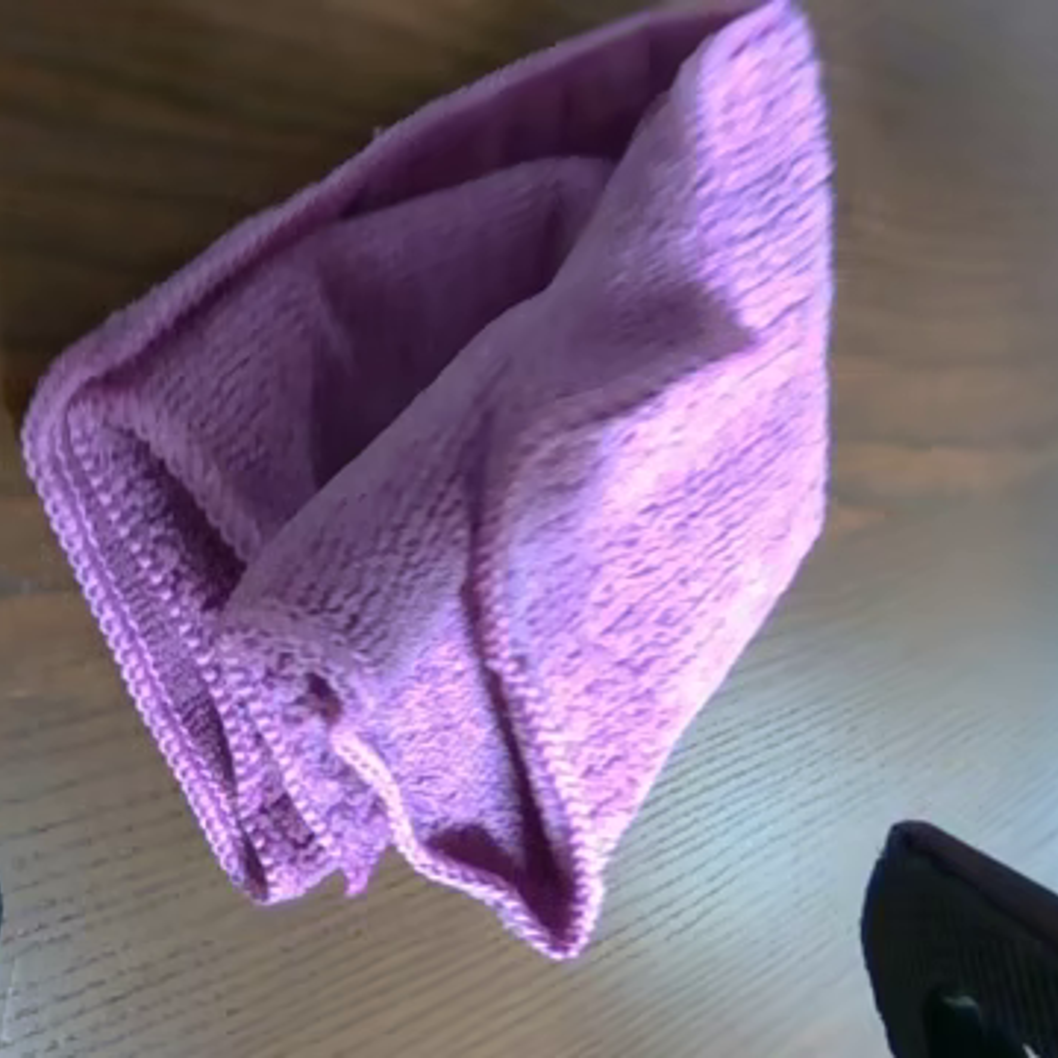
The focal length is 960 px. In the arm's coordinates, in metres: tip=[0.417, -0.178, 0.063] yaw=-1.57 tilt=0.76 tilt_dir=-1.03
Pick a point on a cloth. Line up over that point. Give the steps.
Cloth: pixel (430, 445)
Spot straight below the gripper: (153, 721)
Offset right in the image ≈ 0.019 m
Offset up in the image ≈ 0.042 m
Image right, in the arm's axes = (cos(yaw), sin(yaw)) = (cos(-1.57), sin(-1.57)) = (0.001, -1.000)
Image up, in the arm's axes = (-sin(yaw), cos(yaw)) = (1.000, 0.001)
Move = offset right × image right + offset up × image up = 0.019 × (0.001, -1.000) + 0.042 × (1.000, 0.001) = (0.042, -0.019) m
Target = tip + move = (0.417, -0.178) + (0.042, -0.019) = (0.459, -0.197) m
Length of the move = √(0.042² + (-0.019)²) = 0.046 m
Lined up to begin with (within 0.02 m)? 0.046 ≥ 0.02, so no
